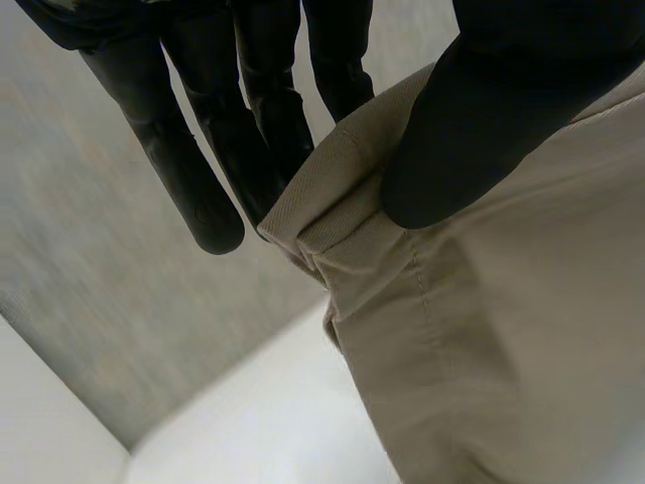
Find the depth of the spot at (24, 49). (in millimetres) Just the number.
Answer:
609
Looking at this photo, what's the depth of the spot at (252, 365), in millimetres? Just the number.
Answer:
695
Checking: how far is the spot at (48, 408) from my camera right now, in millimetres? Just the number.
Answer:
572
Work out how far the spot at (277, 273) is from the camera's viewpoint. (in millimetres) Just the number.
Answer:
745
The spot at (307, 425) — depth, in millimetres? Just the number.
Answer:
444
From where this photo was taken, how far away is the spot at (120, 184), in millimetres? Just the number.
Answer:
659
